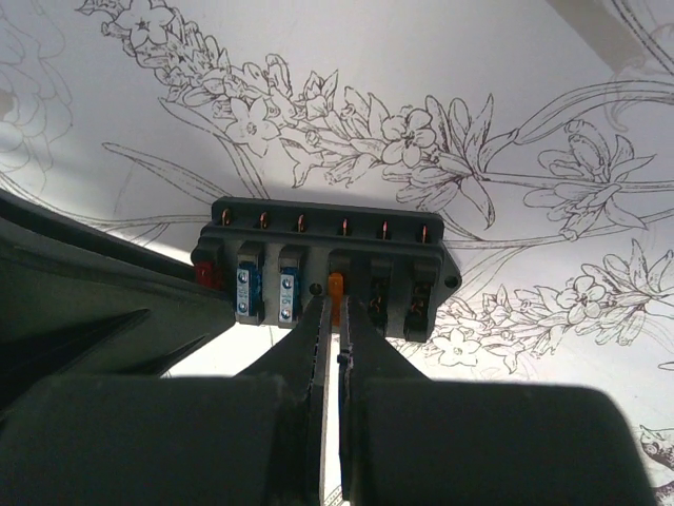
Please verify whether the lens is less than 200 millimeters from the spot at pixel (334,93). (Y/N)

Y

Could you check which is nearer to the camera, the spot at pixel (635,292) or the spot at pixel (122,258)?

the spot at pixel (122,258)

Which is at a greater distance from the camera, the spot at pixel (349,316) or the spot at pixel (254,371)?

the spot at pixel (349,316)

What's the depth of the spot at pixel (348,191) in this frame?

around 169 millimeters

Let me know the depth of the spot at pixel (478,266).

around 174 millimeters

